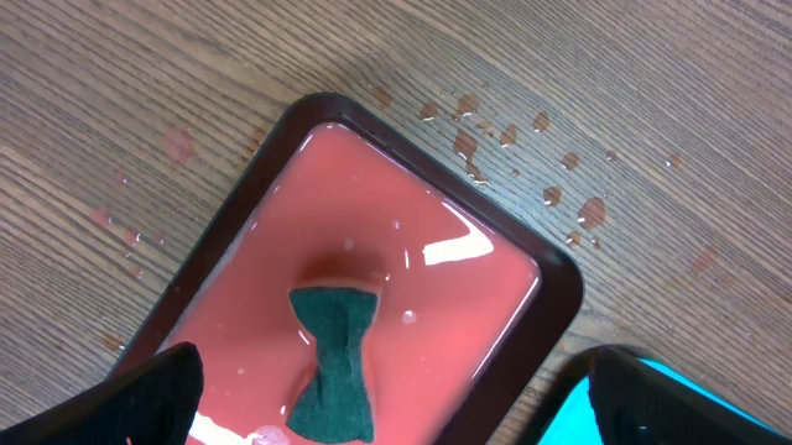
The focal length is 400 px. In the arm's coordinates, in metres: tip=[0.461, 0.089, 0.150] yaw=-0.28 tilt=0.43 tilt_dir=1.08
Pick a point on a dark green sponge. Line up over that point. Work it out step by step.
Dark green sponge: pixel (331, 419)
Spot straight below the gripper: (372, 270)
Error right in the image ≈ -0.023 m
Error up in the image ≈ -0.079 m
Image right, in the arm's axes = (cos(yaw), sin(yaw)) = (cos(-0.28), sin(-0.28)) = (0.961, -0.276)
Image up, in the arm's axes = (-sin(yaw), cos(yaw)) = (0.276, 0.961)
Move = error right * image right + error up * image up = -0.023 * (0.961, -0.276) + (-0.079) * (0.276, 0.961) = (-0.044, -0.070) m
Target = tip + move = (0.461, 0.089) + (-0.044, -0.070) = (0.417, 0.019) m
Length of the move = sqrt((-0.044)^2 + (-0.070)^2) = 0.083 m
Lined up to begin with (within 0.02 m)? 0.083 >= 0.02, so no
